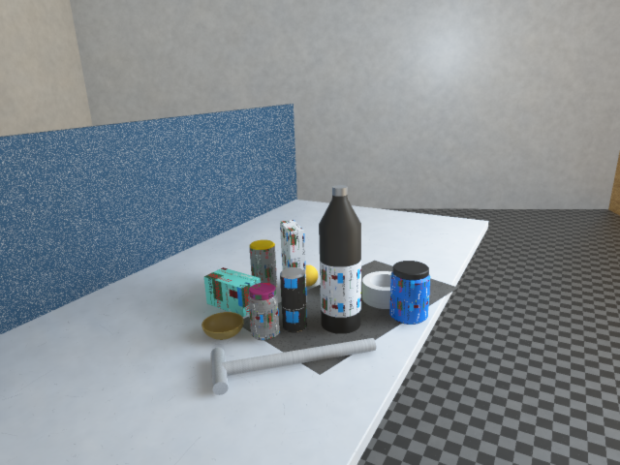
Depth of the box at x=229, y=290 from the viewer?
104.2 centimetres
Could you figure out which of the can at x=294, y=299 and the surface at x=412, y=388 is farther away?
The surface at x=412, y=388
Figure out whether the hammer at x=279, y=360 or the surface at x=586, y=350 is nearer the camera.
The hammer at x=279, y=360
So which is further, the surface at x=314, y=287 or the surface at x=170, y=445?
The surface at x=314, y=287
